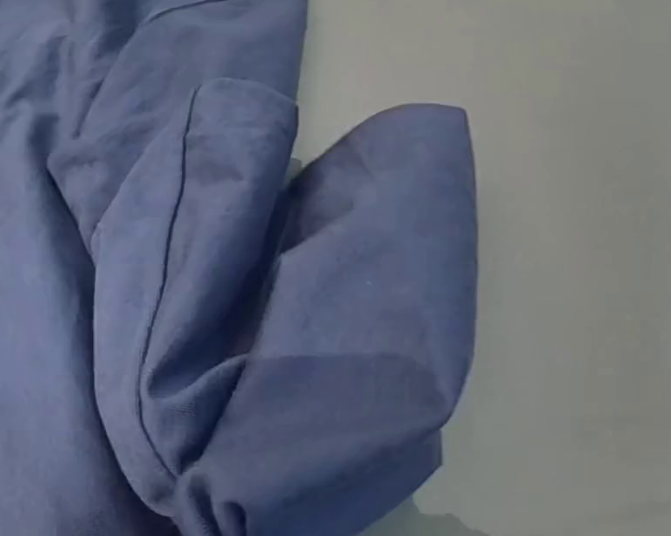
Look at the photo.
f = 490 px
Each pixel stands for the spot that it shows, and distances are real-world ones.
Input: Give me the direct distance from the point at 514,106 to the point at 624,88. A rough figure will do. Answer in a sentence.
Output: It comes to 7 centimetres.
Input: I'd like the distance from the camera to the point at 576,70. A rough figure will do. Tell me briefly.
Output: About 23 centimetres from the camera.
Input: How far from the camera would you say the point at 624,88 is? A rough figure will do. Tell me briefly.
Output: About 22 centimetres.
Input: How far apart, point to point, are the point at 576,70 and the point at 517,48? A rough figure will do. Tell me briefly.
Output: Around 3 centimetres.
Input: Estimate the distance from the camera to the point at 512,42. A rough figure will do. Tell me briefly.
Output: Close to 23 centimetres.
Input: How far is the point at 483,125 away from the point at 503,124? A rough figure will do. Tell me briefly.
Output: Somewhere around 1 centimetre.
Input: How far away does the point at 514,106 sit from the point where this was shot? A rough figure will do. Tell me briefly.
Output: Maybe 21 centimetres.
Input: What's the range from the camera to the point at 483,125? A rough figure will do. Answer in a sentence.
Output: The point at 483,125 sits about 20 centimetres away.
